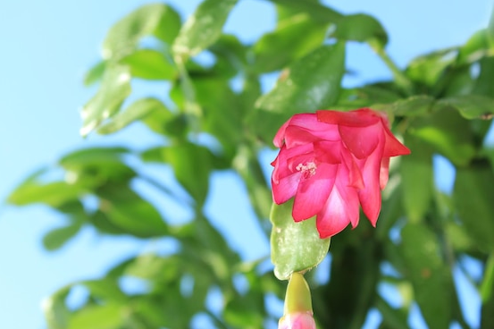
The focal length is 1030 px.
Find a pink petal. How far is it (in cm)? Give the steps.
Location: (372, 186)
Edge pixels: (372, 224), (380, 143)
Apparent span = √((380 - 372)² + (224 - 143)²) = 81 px
Physical span ≈ 2.7 cm
Depth = focal length × physical span / apparent span = 1030 × 2.7 / 81 = 34.3 cm
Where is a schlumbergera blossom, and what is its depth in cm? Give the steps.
Location: (334, 165)
Edge pixels: (277, 203), (388, 121)
Apparent span = √((388 - 277)² + (203 - 121)²) = 138 px
Physical span ≈ 4.6 cm
Depth = focal length × physical span / apparent span = 1030 × 4.6 / 138 = 34.3 cm
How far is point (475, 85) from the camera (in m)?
0.46
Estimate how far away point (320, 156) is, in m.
0.34
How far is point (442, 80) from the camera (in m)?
0.46
